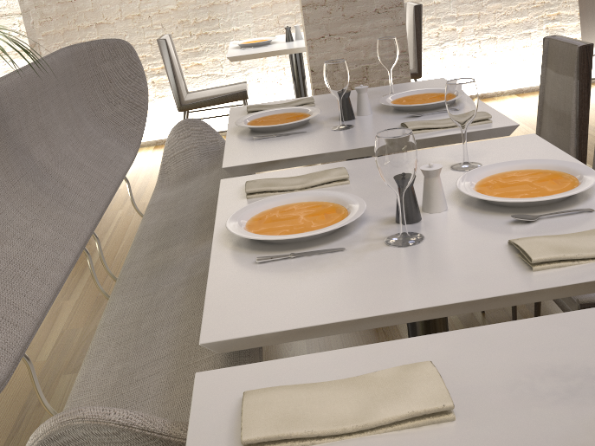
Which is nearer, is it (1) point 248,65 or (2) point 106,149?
(2) point 106,149

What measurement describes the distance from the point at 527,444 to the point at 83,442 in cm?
76

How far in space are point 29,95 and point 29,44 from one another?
230cm

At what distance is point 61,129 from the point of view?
2.88 metres

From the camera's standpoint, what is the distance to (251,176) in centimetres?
222

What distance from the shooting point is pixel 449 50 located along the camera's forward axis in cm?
628

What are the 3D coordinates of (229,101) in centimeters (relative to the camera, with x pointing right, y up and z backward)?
(-48, 86, -546)

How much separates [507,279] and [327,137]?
1297mm

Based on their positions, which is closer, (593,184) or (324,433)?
(324,433)

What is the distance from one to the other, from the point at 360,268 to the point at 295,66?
14.0 ft

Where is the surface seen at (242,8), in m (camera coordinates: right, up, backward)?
(-0.43, 1.69, -6.09)

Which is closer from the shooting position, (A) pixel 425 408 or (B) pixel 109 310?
(A) pixel 425 408

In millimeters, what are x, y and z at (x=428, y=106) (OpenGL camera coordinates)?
(468, 415, -2722)

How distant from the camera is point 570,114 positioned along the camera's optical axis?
2.89 m

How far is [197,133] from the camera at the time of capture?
11.7ft

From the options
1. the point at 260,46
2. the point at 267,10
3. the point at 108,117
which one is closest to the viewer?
the point at 108,117

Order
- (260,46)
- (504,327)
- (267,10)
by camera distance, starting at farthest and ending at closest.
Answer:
(267,10) > (260,46) > (504,327)

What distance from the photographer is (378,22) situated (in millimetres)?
4724

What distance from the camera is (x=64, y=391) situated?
9.02 feet

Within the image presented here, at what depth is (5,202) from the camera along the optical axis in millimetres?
2163

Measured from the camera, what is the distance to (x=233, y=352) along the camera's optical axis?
1.74 metres

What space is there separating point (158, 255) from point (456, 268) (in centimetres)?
142

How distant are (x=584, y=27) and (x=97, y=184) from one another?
4370mm
